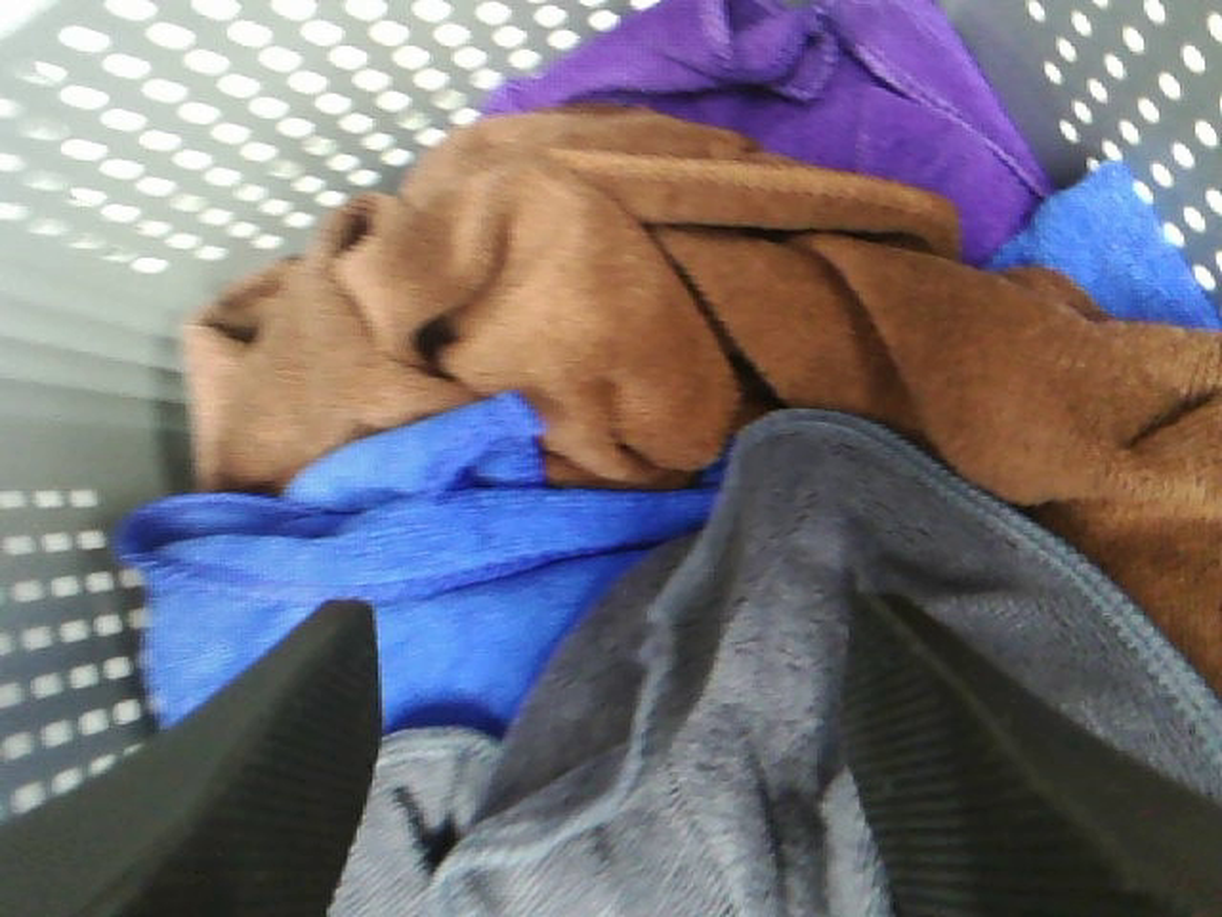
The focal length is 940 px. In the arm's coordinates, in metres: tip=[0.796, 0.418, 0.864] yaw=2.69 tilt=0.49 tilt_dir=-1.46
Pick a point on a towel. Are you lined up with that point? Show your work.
Towel: at (821, 554)
Going straight down, the gripper lands at: (641, 636)
Offset right in the image ≈ 0.024 m
Offset up in the image ≈ 0.007 m
Image right, in the arm's axes = (cos(yaw), sin(yaw)) = (cos(2.69), sin(2.69)) = (-0.900, 0.436)
Image up, in the arm's axes = (-sin(yaw), cos(yaw)) = (-0.436, -0.900)
Move = offset right × image right + offset up × image up = 0.024 × (-0.900, 0.436) + 0.007 × (-0.436, -0.900) = (-0.025, 0.004) m
Target = tip + move = (0.796, 0.418) + (-0.025, 0.004) = (0.771, 0.422) m
Length of the move = √((-0.025)² + 0.004²) = 0.025 m
Lined up (within 0.02 m)? 0.025 ≥ 0.02, so no
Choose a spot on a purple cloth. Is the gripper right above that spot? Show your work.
Purple cloth: at (860, 98)
Going straight down, the gripper lands at: (641, 636)
Offset right in the image ≈ 0.031 m
Offset up in the image ≈ 0.114 m
Image right, in the arm's axes = (cos(yaw), sin(yaw)) = (cos(2.69), sin(2.69)) = (-0.900, 0.436)
Image up, in the arm's axes = (-sin(yaw), cos(yaw)) = (-0.436, -0.900)
Move = offset right × image right + offset up × image up = 0.031 × (-0.900, 0.436) + 0.114 × (-0.436, -0.900) = (-0.078, -0.089) m
Target = tip + move = (0.796, 0.418) + (-0.078, -0.089) = (0.718, 0.329) m
Length of the move = √((-0.078)² + (-0.089)²) = 0.118 m
Lined up (within 0.02 m)? 0.118 ≥ 0.02, so no
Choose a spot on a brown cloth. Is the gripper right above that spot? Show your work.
Brown cloth: at (631, 308)
Going straight down, the gripper lands at: (641, 636)
Offset right in the image ≈ -0.011 m
Offset up in the image ≈ 0.056 m
Image right, in the arm's axes = (cos(yaw), sin(yaw)) = (cos(2.69), sin(2.69)) = (-0.900, 0.436)
Image up, in the arm's axes = (-sin(yaw), cos(yaw)) = (-0.436, -0.900)
Move = offset right × image right + offset up × image up = -0.011 × (-0.900, 0.436) + 0.056 × (-0.436, -0.900) = (-0.015, -0.055) m
Target = tip + move = (0.796, 0.418) + (-0.015, -0.055) = (0.781, 0.363) m
Length of the move = √((-0.015)² + (-0.055)²) = 0.057 m
Lined up (within 0.02 m)? 0.057 ≥ 0.02, so no
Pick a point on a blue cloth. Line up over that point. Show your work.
Blue cloth: at (384, 554)
Going straight down, the gripper lands at: (641, 636)
Offset right in the image ≈ -0.061 m
Offset up in the image ≈ 0.006 m
Image right, in the arm's axes = (cos(yaw), sin(yaw)) = (cos(2.69), sin(2.69)) = (-0.900, 0.436)
Image up, in the arm's axes = (-sin(yaw), cos(yaw)) = (-0.436, -0.900)
Move = offset right × image right + offset up × image up = -0.061 × (-0.900, 0.436) + 0.006 × (-0.436, -0.900) = (0.052, -0.032) m
Target = tip + move = (0.796, 0.418) + (0.052, -0.032) = (0.848, 0.386) m
Length of the move = √(0.052² + (-0.032)²) = 0.061 m
Lined up before the move (within 0.02 m)? 0.061 ≥ 0.02, so no
